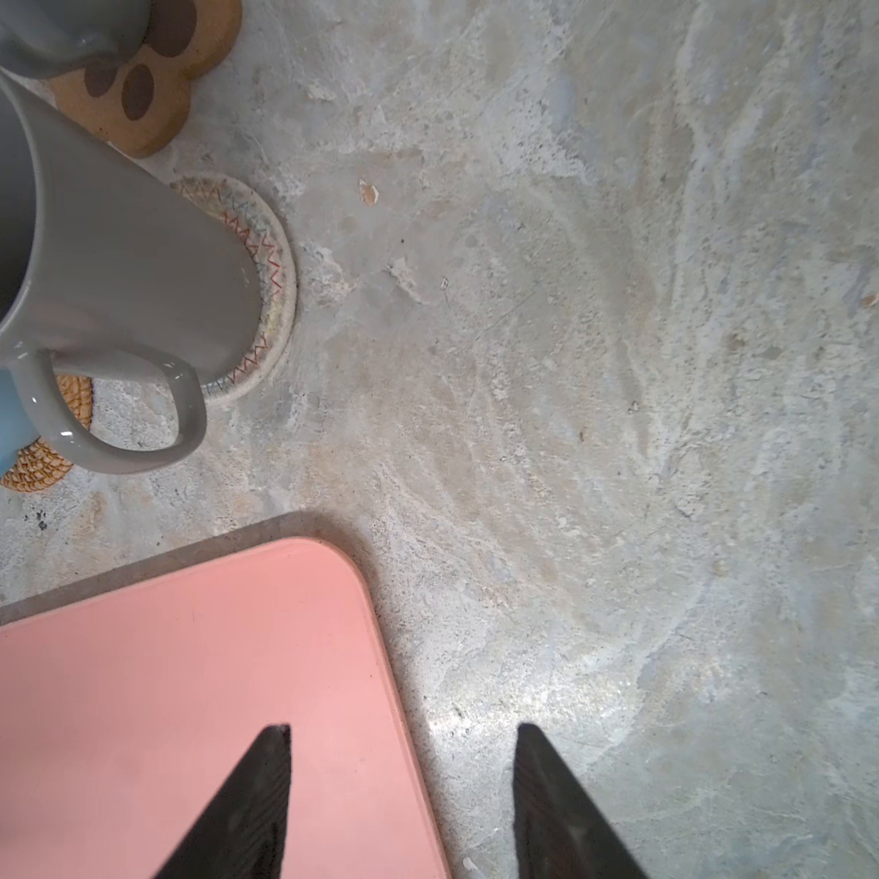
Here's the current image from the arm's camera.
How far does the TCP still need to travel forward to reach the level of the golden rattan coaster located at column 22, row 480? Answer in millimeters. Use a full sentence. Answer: Along the tool axis, the golden rattan coaster located at column 22, row 480 sits beyond the tool tip by 208 millimeters.
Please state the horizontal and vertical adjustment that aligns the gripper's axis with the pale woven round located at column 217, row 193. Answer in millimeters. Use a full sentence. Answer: To line the gripper up with the pale woven round located at column 217, row 193 in its own frame, it should move 82 millimeters to the left and 93 millimeters up.
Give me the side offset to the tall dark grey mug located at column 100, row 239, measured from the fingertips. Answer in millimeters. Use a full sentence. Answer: To line the gripper up with the tall dark grey mug located at column 100, row 239, it needs to move 87 millimeters to the left.
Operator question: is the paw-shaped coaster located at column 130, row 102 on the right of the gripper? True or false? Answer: false
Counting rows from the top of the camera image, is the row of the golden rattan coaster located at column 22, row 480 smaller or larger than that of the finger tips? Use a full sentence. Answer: The row number is smaller for the golden rattan coaster located at column 22, row 480.
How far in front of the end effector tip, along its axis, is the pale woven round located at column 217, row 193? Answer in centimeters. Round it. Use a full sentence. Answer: Moving straight along its axis, the tool tip reaches the level of the pale woven round located at column 217, row 193 after 22 centimeters.
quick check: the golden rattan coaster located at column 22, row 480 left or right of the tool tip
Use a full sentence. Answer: With respect to the fingers, the golden rattan coaster located at column 22, row 480 is located on the left.
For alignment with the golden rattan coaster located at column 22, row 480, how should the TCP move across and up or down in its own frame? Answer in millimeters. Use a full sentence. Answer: To center the golden rattan coaster located at column 22, row 480 on the tool axis, the gripper moves 220 millimeters to the left and 51 millimeters down.
